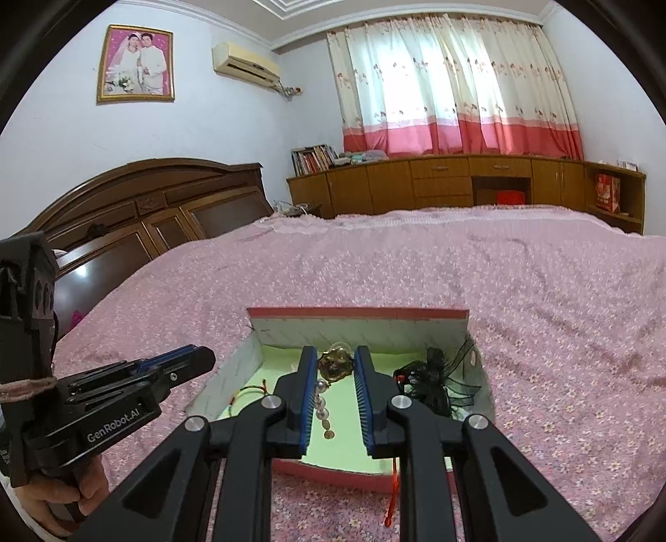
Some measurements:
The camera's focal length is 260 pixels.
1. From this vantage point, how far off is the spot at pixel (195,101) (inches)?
roughly 43.4 in
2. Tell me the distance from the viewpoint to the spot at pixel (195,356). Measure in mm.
roughly 143 mm
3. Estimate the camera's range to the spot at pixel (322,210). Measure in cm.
roughly 216.7 cm
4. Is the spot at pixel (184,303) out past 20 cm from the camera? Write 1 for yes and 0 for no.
1
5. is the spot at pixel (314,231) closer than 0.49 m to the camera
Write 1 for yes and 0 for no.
0
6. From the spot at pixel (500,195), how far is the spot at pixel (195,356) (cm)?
roughly 231.4 cm
